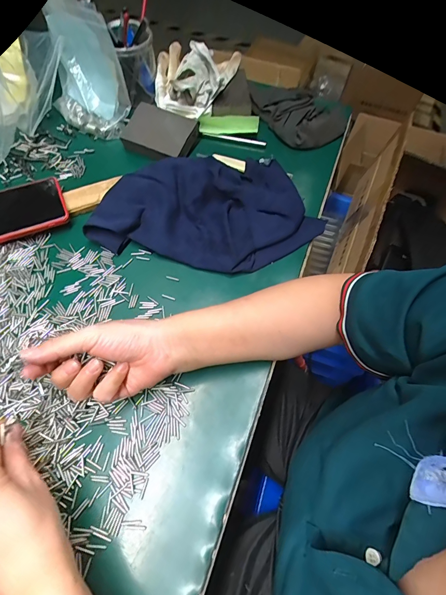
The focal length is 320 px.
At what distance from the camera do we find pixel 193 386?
346 millimetres

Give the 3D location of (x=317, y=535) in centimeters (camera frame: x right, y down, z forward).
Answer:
(6.9, 17.5, 23.7)

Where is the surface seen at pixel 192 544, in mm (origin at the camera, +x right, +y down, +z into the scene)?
(-27, 218, 283)

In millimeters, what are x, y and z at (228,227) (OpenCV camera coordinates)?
(8, -91, 419)

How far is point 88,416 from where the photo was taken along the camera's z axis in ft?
1.066

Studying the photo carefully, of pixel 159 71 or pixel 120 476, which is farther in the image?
pixel 159 71

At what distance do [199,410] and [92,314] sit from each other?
0.166m

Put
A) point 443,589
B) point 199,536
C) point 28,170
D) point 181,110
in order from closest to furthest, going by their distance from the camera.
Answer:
point 443,589
point 199,536
point 28,170
point 181,110

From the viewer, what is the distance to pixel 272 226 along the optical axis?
16.43 inches

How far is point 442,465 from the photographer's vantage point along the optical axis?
0.535 feet

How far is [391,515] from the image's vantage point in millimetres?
197

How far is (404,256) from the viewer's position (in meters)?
0.703

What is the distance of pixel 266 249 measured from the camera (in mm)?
414

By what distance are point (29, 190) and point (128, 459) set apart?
17.80 inches

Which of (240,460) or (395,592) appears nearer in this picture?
(395,592)

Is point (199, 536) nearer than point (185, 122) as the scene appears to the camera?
Yes

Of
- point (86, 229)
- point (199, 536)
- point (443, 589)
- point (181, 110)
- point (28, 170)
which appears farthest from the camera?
point (181, 110)

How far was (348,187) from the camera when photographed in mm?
896

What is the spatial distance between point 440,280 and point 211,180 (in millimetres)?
299

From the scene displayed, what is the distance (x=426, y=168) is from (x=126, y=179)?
0.499m

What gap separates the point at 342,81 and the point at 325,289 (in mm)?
1535

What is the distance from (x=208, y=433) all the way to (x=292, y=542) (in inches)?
4.51

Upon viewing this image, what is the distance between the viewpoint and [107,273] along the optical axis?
40.0cm
